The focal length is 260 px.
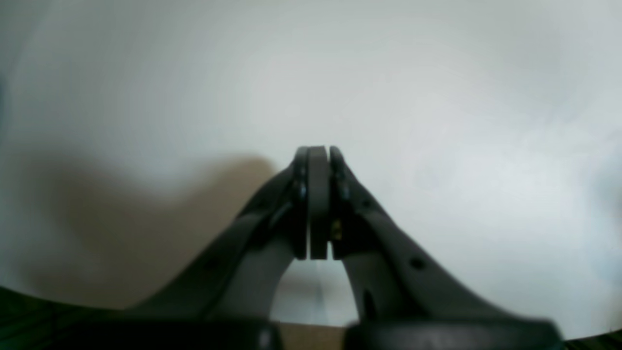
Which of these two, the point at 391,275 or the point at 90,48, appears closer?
the point at 391,275

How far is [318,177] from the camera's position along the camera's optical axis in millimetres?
99

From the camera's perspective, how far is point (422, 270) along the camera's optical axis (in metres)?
0.061

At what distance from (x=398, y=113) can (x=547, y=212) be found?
3.78 inches

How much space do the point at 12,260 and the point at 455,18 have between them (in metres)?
0.336

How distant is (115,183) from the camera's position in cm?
17.7

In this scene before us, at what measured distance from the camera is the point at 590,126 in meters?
0.138

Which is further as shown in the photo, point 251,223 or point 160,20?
point 160,20

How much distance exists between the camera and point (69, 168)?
0.180m

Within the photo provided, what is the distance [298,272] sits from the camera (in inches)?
6.34

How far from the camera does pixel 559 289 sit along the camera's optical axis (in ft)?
0.459

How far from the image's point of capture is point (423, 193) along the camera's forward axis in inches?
5.92

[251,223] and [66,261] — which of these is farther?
[66,261]

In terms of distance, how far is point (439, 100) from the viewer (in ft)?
0.489

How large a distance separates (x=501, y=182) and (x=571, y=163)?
0.121 feet

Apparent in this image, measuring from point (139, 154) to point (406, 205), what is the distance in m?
0.174

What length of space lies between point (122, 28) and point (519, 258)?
0.925 feet

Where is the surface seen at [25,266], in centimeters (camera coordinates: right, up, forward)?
(-21.0, -6.4, 18.5)

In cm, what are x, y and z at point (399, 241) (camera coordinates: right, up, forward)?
(2.2, -1.7, 6.9)

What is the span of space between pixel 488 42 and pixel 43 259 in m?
0.322

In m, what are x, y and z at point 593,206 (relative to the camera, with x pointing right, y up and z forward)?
(0.147, -0.015, 0.138)
